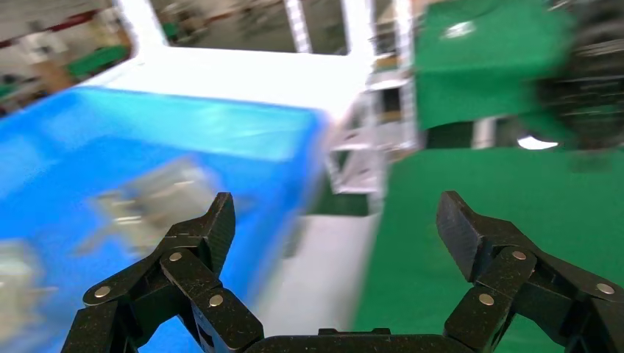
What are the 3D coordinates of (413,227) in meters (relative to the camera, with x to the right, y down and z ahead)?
(0.198, 0.092, 0.625)

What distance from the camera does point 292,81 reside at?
604 millimetres

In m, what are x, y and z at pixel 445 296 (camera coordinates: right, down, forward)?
(0.208, 0.182, 0.500)

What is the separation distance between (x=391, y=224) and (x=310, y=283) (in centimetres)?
22.6

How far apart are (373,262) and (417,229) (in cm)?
11.4

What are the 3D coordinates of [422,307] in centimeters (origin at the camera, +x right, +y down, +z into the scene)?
(17.0, 19.7, 49.3)

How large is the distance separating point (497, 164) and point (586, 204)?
18.3 cm

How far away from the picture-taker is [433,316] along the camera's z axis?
47.8 cm

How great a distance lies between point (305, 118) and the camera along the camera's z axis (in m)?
0.366

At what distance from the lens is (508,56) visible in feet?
4.174

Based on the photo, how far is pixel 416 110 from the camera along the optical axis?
1454 millimetres

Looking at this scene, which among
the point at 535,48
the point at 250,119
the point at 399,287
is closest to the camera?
the point at 250,119

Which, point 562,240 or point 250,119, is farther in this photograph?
point 562,240

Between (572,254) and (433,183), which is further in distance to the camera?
(433,183)

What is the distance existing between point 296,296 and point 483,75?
1.140 m

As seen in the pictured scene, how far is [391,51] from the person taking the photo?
5.957ft

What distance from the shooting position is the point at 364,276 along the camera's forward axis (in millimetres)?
560

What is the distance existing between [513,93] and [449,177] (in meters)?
0.803

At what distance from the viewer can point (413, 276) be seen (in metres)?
0.540

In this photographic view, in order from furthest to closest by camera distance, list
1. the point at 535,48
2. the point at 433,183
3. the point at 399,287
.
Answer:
the point at 535,48
the point at 433,183
the point at 399,287

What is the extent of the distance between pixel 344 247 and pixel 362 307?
261mm

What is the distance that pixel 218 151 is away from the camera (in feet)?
1.417

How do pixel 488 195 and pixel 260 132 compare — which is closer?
pixel 260 132
